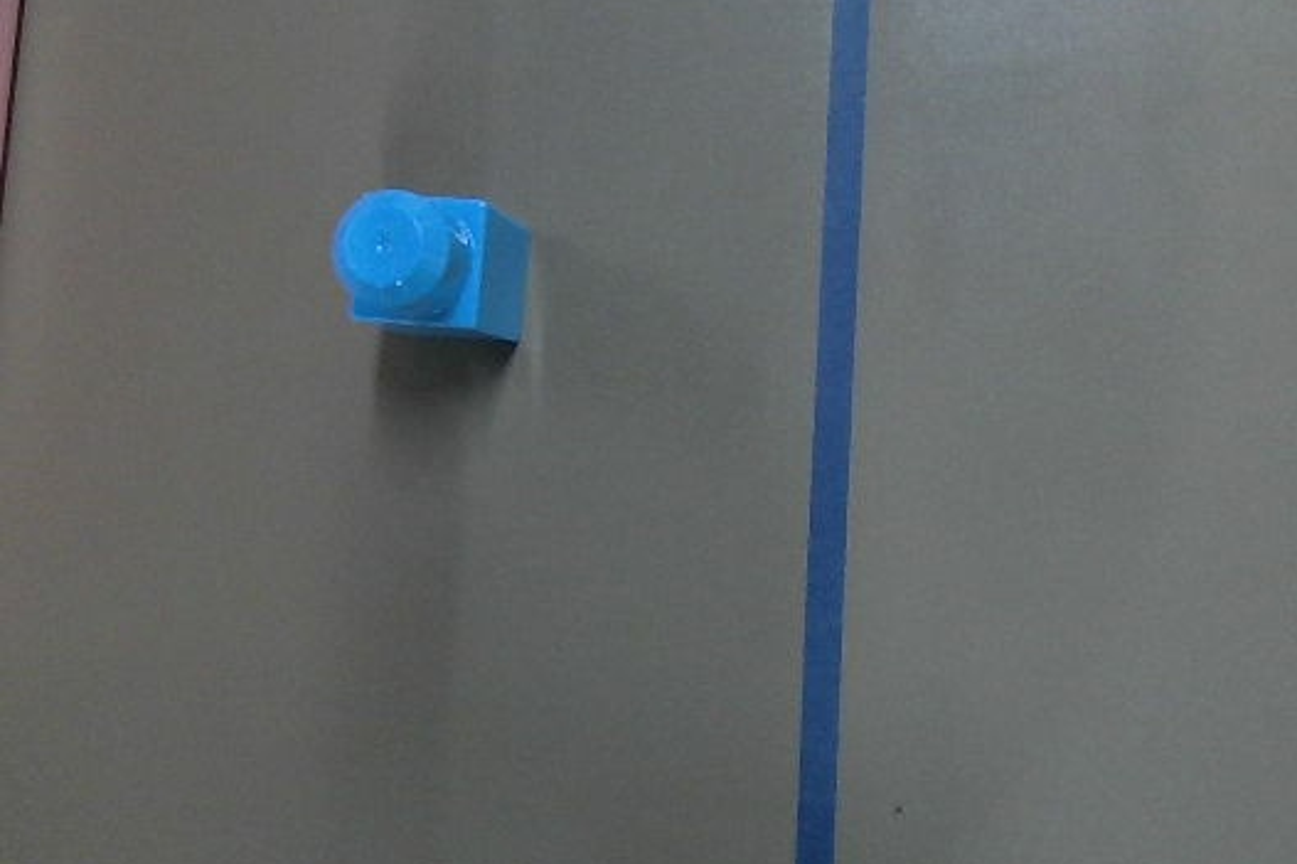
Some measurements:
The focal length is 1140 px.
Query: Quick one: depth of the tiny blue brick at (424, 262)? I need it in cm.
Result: ~25.3 cm.
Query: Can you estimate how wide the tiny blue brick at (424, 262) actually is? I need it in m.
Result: ~0.033 m.
